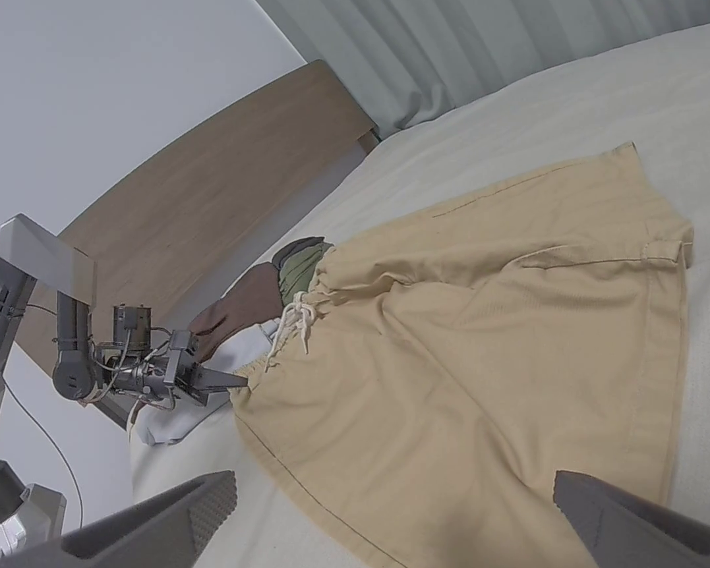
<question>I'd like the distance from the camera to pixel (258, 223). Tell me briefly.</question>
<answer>Maybe 1170 millimetres.</answer>
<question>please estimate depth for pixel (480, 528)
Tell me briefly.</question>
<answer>Depth: 146 millimetres.</answer>
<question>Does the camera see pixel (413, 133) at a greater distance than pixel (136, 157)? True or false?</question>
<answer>true</answer>
